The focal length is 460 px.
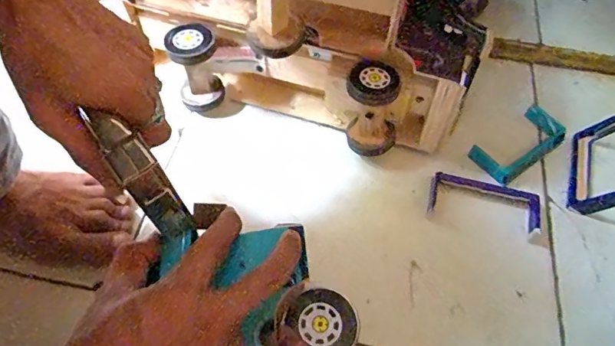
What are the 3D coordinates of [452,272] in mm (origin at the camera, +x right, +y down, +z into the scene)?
(137, 95, 436)

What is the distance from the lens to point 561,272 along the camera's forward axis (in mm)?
441

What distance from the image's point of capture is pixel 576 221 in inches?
18.28

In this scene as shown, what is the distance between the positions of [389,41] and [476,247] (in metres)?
0.216

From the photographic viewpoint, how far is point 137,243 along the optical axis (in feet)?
1.418

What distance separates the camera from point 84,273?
408mm

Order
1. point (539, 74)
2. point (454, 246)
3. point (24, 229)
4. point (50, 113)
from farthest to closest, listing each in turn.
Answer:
point (539, 74) → point (454, 246) → point (24, 229) → point (50, 113)

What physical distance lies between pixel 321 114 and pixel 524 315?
0.947 feet

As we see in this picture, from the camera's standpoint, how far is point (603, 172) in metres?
0.507

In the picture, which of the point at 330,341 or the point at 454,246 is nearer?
the point at 330,341

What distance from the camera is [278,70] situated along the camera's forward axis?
0.504 m

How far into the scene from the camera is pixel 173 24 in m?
0.469

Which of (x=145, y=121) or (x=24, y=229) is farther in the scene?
(x=24, y=229)

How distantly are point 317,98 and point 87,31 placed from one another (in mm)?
289

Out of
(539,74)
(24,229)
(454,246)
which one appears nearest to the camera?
(24,229)

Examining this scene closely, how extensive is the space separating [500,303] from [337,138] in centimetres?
23.5

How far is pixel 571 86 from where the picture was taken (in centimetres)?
58.5

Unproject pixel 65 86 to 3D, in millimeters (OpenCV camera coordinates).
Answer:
(-149, -53, 283)

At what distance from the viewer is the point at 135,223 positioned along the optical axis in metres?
0.445

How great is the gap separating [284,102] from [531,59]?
1.093 feet

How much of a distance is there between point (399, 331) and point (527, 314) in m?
0.120

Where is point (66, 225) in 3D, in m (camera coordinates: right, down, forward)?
(-0.216, 0.047, 0.411)

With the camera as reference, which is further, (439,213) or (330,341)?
(439,213)
